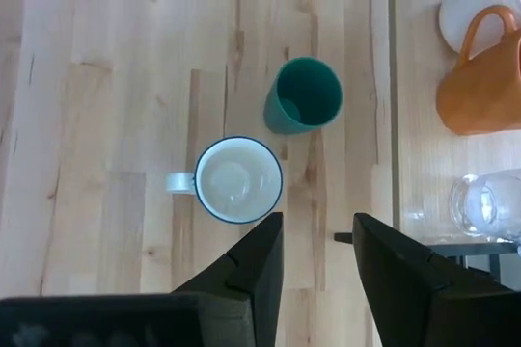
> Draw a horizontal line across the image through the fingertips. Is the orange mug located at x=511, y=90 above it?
Yes.
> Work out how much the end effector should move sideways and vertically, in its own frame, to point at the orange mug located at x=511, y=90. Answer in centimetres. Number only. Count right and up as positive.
[+16.6, +2.8]
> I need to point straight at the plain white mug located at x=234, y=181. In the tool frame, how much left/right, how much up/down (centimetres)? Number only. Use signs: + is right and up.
[-8.8, -9.7]
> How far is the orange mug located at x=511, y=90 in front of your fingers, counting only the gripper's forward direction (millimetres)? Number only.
168
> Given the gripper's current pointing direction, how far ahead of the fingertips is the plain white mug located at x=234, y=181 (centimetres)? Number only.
27.2
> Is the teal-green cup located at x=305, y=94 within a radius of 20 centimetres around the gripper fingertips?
No.
